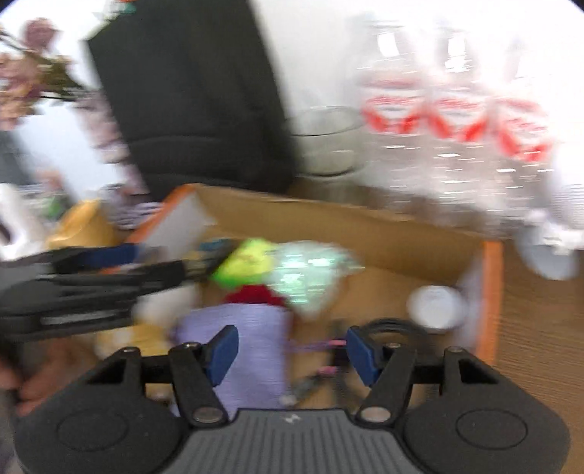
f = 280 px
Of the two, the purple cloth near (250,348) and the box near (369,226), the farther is the box.
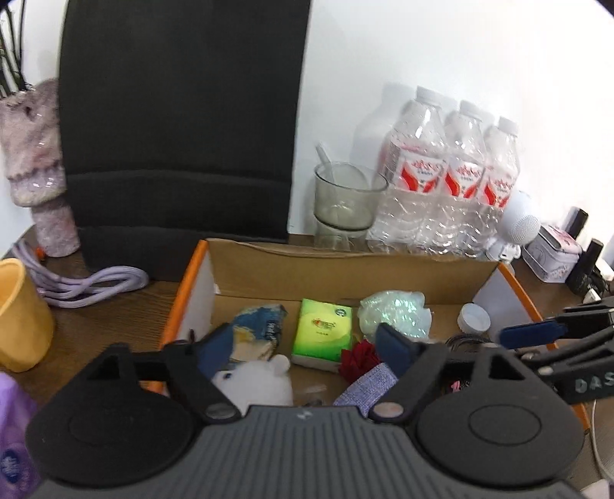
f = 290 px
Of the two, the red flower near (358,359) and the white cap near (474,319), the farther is the white cap.
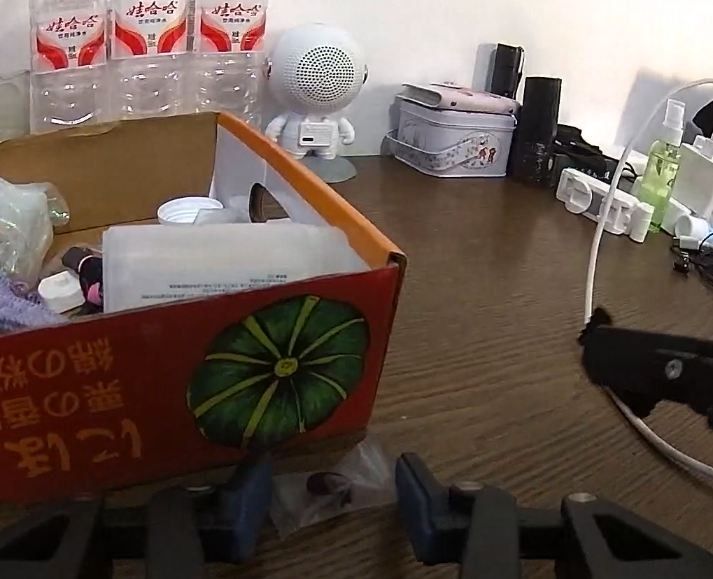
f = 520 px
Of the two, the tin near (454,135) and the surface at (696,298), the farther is the tin near (454,135).
